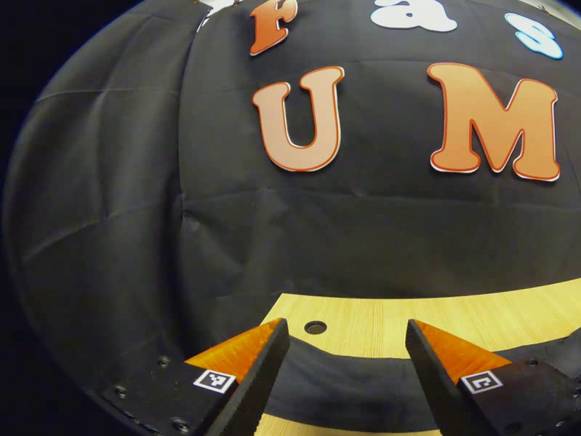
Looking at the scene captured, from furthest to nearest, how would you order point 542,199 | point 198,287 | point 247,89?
1. point 198,287
2. point 247,89
3. point 542,199

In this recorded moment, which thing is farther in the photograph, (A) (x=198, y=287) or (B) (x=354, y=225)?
(A) (x=198, y=287)

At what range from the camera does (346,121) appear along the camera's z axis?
0.447 m

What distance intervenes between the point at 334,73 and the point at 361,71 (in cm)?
5.8

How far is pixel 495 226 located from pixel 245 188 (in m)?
0.629

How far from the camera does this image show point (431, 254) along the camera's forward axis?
1.499 feet

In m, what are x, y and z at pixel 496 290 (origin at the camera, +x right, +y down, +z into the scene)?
(0.526, 0.220, 0.403)

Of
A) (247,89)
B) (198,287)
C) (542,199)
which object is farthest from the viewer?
(198,287)

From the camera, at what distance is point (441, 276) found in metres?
0.465

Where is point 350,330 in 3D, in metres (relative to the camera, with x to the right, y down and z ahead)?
(0.124, 0.297, 0.468)

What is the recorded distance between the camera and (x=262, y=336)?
11.6 centimetres

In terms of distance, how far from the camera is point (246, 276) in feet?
2.267

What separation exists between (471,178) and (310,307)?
21.22 inches

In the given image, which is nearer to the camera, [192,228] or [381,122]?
[381,122]

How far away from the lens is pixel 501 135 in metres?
0.299

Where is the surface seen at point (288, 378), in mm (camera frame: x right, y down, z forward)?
(-28, 335, 341)

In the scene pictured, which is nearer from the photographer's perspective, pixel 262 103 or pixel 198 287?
pixel 262 103

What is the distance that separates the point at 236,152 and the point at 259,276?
40.3cm

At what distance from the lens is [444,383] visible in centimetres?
5.2

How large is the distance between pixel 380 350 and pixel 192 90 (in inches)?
35.97

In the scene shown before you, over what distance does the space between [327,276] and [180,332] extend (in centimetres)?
54.8

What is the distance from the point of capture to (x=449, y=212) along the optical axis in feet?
1.340

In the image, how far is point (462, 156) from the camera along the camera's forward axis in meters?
0.357
